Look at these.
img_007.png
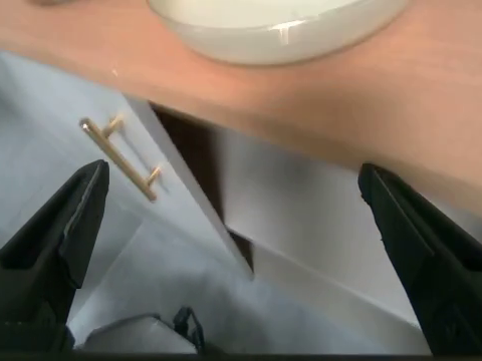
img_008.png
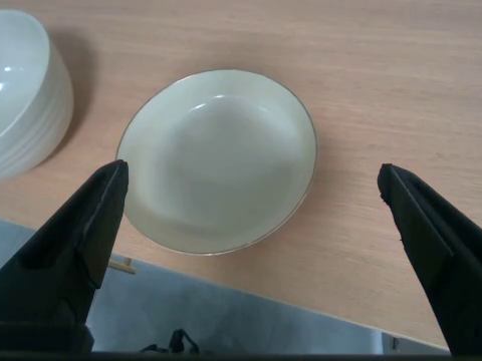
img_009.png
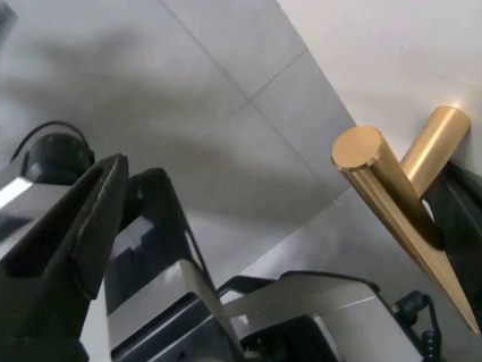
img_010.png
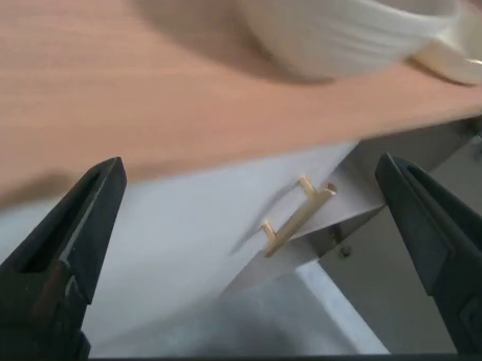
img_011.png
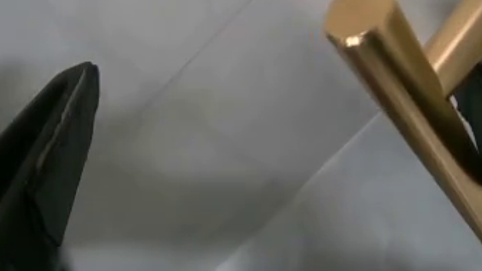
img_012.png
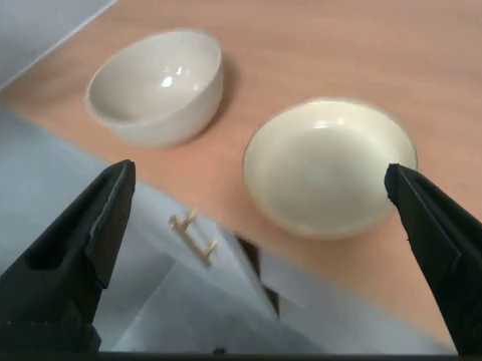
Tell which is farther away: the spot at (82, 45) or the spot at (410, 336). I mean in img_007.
the spot at (410, 336)

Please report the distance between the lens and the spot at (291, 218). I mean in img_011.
35.0 inches

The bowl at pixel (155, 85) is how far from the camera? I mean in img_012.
15.6 inches

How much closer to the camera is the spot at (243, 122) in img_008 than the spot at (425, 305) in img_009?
16.6 inches

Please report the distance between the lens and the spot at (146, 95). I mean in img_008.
11.8 inches

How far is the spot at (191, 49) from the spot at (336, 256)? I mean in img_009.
21.6 inches

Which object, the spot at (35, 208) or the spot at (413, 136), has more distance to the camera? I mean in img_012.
the spot at (35, 208)

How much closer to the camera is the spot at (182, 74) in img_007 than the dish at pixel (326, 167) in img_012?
4.7 inches

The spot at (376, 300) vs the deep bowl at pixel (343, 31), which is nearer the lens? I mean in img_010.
the deep bowl at pixel (343, 31)

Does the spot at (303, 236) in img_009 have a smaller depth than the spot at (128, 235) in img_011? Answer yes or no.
no

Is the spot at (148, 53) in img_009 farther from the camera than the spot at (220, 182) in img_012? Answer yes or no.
yes

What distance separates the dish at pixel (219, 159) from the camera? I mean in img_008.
10.1 inches

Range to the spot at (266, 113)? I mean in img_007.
6.0 inches

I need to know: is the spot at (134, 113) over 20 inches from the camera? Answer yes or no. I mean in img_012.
no

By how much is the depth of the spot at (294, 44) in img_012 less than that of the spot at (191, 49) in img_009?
5.3 inches

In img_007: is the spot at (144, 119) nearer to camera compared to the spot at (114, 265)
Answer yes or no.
yes

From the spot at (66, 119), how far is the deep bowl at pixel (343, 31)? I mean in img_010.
5.6 inches

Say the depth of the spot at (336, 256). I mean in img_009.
33.3 inches

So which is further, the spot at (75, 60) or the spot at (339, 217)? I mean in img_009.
the spot at (339, 217)

